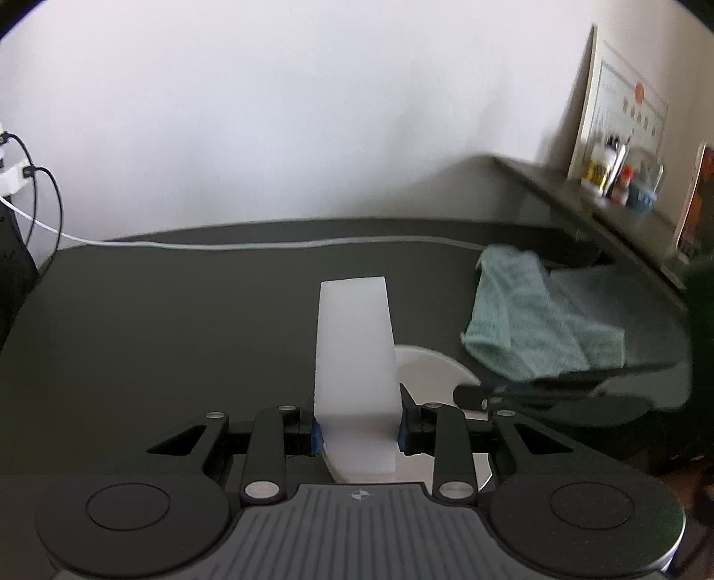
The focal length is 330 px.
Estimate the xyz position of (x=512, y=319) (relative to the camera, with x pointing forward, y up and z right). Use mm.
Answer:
(347, -15, 171)

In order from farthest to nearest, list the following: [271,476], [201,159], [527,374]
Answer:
1. [201,159]
2. [527,374]
3. [271,476]

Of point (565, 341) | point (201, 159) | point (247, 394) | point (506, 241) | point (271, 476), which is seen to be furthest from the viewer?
point (506, 241)

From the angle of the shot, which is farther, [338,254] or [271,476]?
[338,254]

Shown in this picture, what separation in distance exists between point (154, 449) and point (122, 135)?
16.78 inches

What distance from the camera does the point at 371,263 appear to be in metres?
0.400

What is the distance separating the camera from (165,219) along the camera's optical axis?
39.4cm

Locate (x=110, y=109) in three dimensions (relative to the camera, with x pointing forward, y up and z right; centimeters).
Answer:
(26.8, 24.8, -31.5)

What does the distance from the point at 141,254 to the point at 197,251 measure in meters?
0.078

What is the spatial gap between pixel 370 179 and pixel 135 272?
340 millimetres

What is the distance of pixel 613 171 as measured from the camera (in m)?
0.439

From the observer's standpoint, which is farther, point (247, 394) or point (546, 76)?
point (546, 76)

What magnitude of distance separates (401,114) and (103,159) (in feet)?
1.356

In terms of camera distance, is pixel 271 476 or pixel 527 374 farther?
pixel 527 374

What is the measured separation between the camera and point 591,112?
0.418 m

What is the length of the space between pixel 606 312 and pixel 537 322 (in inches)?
7.11

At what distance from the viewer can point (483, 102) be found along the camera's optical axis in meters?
0.413

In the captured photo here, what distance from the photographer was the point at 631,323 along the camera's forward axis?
0.392m

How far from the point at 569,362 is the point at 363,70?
1.403 feet

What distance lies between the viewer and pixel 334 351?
110 mm

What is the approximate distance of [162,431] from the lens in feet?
0.651

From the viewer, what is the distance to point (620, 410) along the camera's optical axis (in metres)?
0.093

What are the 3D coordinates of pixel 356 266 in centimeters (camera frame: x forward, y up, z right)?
(39.1, 4.7, -0.5)
